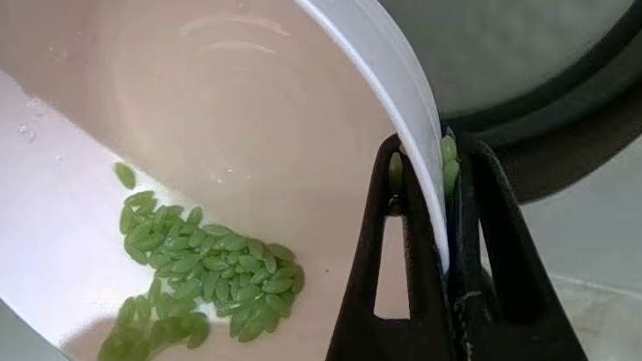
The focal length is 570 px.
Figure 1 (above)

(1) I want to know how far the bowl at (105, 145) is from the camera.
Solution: 208 mm
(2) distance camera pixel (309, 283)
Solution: 205 mm
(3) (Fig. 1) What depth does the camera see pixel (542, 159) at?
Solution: 221 mm
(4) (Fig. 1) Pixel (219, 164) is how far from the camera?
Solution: 208 mm
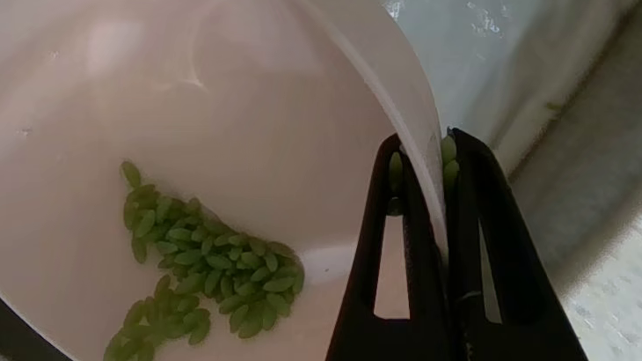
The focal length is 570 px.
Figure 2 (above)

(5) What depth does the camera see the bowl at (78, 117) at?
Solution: 193 mm
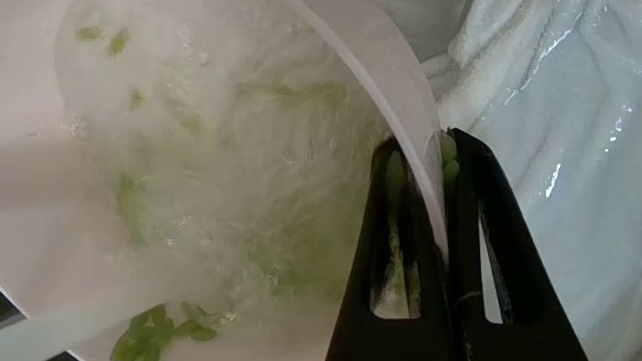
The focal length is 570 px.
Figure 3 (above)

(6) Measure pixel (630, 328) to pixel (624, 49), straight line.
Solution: 166 mm
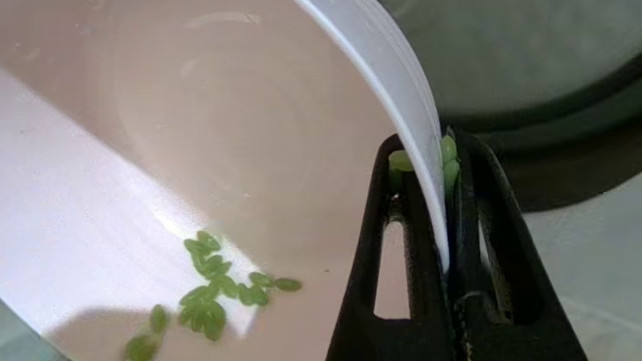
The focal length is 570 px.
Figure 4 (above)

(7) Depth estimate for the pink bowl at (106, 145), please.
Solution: 197 mm
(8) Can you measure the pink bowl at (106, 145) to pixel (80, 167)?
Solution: 11 mm
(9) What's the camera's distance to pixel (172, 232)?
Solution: 207 mm
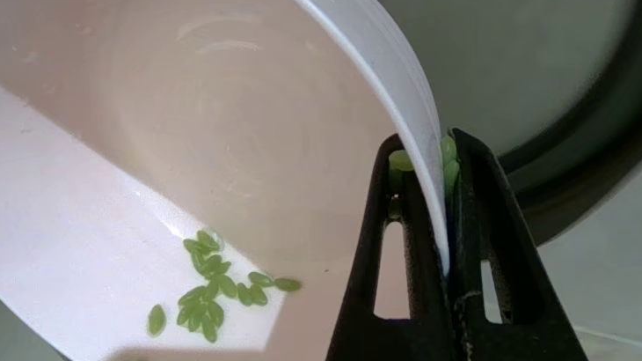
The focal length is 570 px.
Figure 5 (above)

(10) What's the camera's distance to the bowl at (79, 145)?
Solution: 192 mm
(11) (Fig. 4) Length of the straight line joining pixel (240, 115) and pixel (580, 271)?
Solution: 355 mm
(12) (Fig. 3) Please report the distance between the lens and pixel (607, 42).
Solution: 292 mm
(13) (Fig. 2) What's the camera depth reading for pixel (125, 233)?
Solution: 207 mm
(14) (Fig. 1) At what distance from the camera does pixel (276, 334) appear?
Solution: 202 mm
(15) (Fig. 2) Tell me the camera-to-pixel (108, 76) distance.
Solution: 190 mm
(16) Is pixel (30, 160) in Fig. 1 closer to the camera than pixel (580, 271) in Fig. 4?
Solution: yes
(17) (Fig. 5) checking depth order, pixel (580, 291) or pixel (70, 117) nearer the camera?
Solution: pixel (70, 117)
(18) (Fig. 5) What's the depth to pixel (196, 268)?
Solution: 203 mm
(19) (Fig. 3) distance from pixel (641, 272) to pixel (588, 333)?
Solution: 53 mm
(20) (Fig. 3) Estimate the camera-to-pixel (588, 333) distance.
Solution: 341 mm
